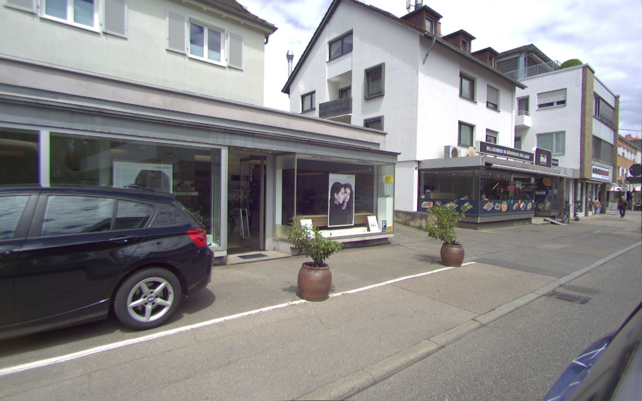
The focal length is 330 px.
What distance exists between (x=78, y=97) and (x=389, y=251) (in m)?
6.86

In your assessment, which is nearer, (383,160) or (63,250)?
(63,250)

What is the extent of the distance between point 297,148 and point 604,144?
33.0 meters

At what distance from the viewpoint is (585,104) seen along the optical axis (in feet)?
79.2

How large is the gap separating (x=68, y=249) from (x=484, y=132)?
21.8 m

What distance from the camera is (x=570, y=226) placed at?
54.9 ft

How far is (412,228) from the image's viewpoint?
1179cm

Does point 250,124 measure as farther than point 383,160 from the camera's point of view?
No

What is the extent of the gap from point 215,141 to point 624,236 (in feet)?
52.5

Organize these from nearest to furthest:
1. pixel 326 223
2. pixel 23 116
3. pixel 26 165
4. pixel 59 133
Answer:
pixel 23 116
pixel 59 133
pixel 326 223
pixel 26 165

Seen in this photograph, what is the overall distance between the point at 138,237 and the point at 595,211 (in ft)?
118

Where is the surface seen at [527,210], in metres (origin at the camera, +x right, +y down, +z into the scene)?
(10.95, 0.68, 17.25)

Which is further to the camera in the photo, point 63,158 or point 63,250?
point 63,158

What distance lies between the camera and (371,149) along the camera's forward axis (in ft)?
27.9

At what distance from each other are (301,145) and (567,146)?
1039 inches

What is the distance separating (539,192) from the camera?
2043 centimetres

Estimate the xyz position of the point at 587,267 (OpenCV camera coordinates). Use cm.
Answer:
(582, 146, 712)

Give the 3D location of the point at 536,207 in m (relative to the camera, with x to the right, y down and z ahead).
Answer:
(11.95, 0.57, 18.01)

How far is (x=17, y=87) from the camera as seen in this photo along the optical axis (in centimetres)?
486

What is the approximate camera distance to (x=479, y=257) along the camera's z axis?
8.01 meters

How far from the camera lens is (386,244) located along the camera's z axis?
9.02 m

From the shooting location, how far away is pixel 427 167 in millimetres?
16016

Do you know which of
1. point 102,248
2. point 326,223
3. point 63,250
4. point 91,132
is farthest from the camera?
point 326,223
